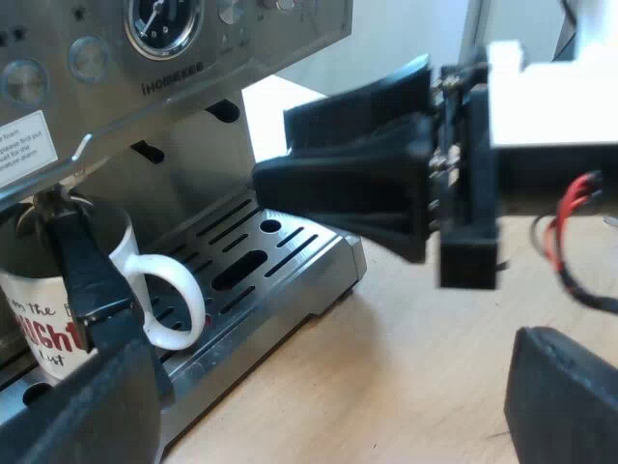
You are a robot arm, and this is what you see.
Work out whether pixel (x=182, y=210) or the white mug seen at (x=48, y=309) is the more distant one.
pixel (x=182, y=210)
I'm wondering how far pixel (x=107, y=175) is from the wooden table seen at (x=387, y=367).
25.6 cm
What's the z-distance of pixel (x=107, y=175) from the camera?
41.4 cm
Camera-to-wooden table seen at (x=387, y=367) range?
46.6 cm
Compute the norm of the vector from the white mug seen at (x=48, y=309) to pixel (x=331, y=288).
22.7 cm
closer one? pixel (x=379, y=407) / pixel (x=306, y=137)
pixel (x=306, y=137)
Need depth of pixel (x=391, y=158) from the camera.
21.8 cm
How far is pixel (x=306, y=137) away from pixel (x=379, y=407)?
24.3 cm
